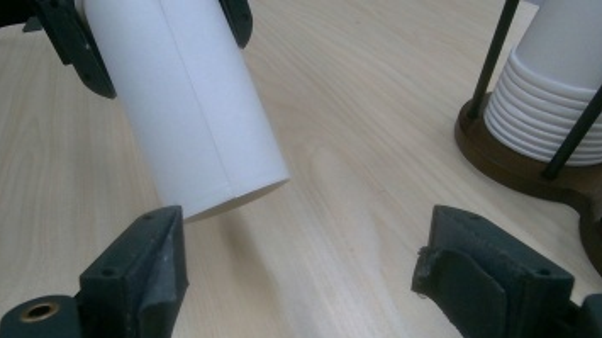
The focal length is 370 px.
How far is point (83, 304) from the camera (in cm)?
6.6
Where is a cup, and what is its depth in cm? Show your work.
Position in the image: (194, 109)
Endpoints: (127, 114), (245, 66)
Apparent size = √((245 − 127)² + (114 − 66)²) = 127 px
True size ≈ 4.9 cm
Depth = focal length × true size / apparent size = 370 × 4.9 / 127 = 14.3 cm
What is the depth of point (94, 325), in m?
0.065
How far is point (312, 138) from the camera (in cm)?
26.1
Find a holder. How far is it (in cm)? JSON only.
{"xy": [533, 170], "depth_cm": 20.9}
